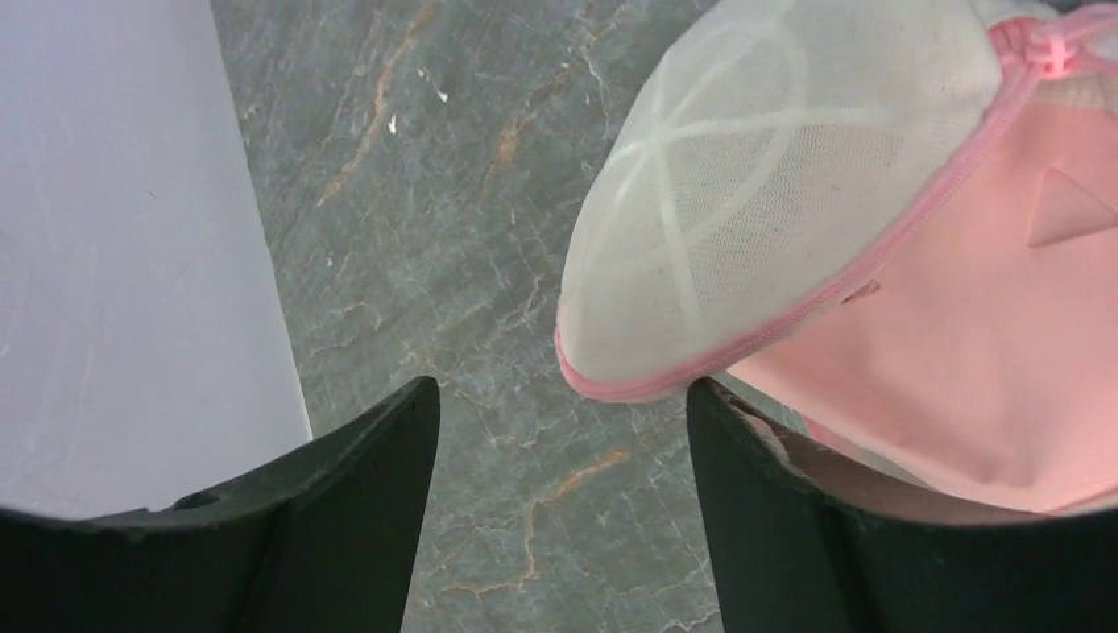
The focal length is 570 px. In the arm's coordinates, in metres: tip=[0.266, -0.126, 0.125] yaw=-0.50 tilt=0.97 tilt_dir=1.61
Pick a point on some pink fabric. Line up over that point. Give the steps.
Pink fabric: pixel (952, 369)
Where the gripper would land: (724, 341)
Gap right in the image ≈ 0.082 m
Gap up in the image ≈ -0.001 m
Image right, in the arm's axes = (cos(yaw), sin(yaw)) = (cos(-0.50), sin(-0.50)) = (0.878, -0.479)
Image up, in the arm's axes = (-sin(yaw), cos(yaw)) = (0.479, 0.878)
Move = gap right × image right + gap up × image up = 0.082 × (0.878, -0.479) + (-0.001) × (0.479, 0.878) = (0.072, -0.040) m
Goal = tip + move = (0.266, -0.126) + (0.072, -0.040) = (0.338, -0.166) m
Length of the move = √(0.072² + (-0.040)²) = 0.082 m
Lined up to begin with (within 0.02 m)? 0.082 ≥ 0.02, so no
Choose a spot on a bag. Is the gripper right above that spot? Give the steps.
Bag: pixel (844, 240)
Where the gripper would land: (724, 341)
Gap right in the image ≈ 0.064 m
Gap up in the image ≈ 0.037 m
Image right, in the arm's axes = (cos(yaw), sin(yaw)) = (cos(-0.50), sin(-0.50)) = (0.878, -0.479)
Image up, in the arm's axes = (-sin(yaw), cos(yaw)) = (0.479, 0.878)
Move = gap right × image right + gap up × image up = 0.064 × (0.878, -0.479) + 0.037 × (0.479, 0.878) = (0.074, 0.002) m
Goal = tip + move = (0.266, -0.126) + (0.074, 0.002) = (0.340, -0.124) m
Length of the move = √(0.074² + 0.002²) = 0.074 m
Lined up (within 0.02 m)? 0.074 ≥ 0.02, so no
